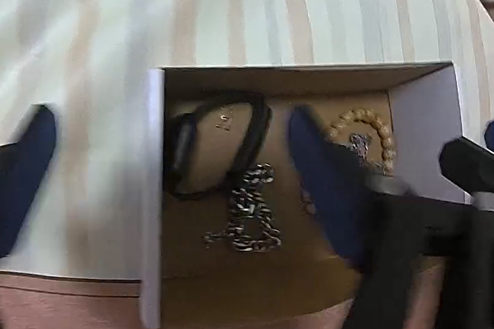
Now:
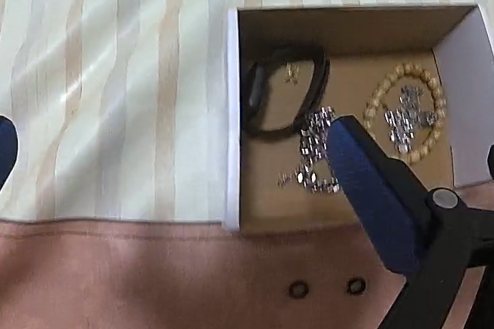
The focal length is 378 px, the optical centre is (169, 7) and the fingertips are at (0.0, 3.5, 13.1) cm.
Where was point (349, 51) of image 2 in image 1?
[293, 92]
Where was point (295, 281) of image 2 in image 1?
out of view
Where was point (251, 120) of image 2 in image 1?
[174, 184]
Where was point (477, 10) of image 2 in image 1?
[448, 65]
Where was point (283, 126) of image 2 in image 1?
[212, 186]
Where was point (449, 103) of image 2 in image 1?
[399, 155]
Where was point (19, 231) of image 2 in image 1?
out of view
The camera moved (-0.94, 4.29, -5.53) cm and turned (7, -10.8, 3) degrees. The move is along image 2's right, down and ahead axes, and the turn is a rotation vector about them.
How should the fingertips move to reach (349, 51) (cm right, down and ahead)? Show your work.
Match in image 1: (293, 92)
Lens distortion: significant, but it mostly cancels in the depth
With the camera's turn undone = (293, 92) rotated by (-7, 10.8, -3) degrees = (391, 143)
Disparity in y = 143 - 51 = 92 px
Pixels from centre = 143 - 7 = 136 px
Depth = (focal length * move down - pixels from centre * move ahead) / disparity = (378 * 4.29 - 136 * (-5.53)) / 92 = (1621.62 - (-752.08)) / 92 = 2373.7 / 92 = 25.8 cm
Right of the camera ~ 13.4 cm
Down from the camera ~ 3.3 cm
Offset = (right, down, depth) - fingertips = (13.4, 3.3, 25.8) - (0.0, 3.5, 13.1) = (13.4, -0.2, 12.7) cm
If I closed now, would that point be between the fingertips? no
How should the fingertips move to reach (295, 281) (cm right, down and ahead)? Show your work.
Match in image 1: out of view, so can't triangulate
Depth by eye ~ 18.5 cm
Right of the camera ~ 8.1 cm
Down from the camera ~ 17.5 cm
Offset = (right, down, depth) - fingertips = (8.1, 17.5, 18.5) - (0.0, 3.5, 13.1) = (8.1, 14.0, 5.4) cm
If I closed now, would that point be between the fingertips? no
